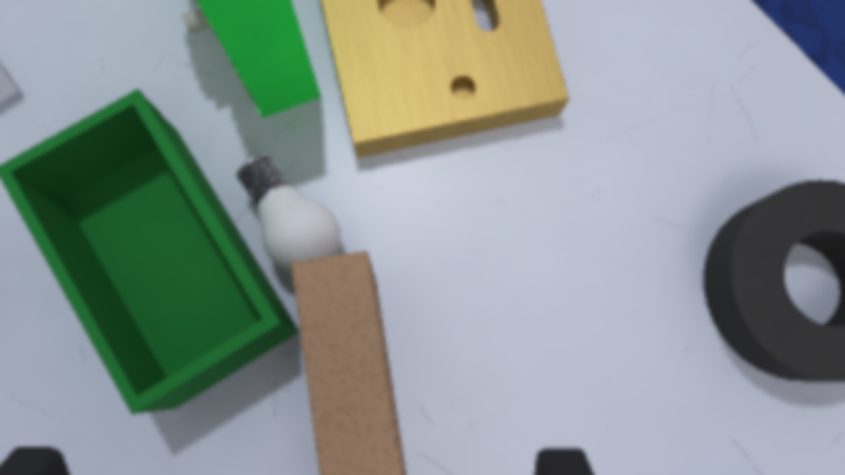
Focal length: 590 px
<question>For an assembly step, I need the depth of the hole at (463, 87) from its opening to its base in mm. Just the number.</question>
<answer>6</answer>
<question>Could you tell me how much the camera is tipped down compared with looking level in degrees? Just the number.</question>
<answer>76</answer>
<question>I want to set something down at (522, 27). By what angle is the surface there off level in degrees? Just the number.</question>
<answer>0</answer>
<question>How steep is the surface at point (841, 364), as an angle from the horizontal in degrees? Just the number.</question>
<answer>0</answer>
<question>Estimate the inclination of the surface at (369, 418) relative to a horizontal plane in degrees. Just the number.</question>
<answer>0</answer>
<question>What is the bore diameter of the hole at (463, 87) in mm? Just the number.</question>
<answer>9</answer>
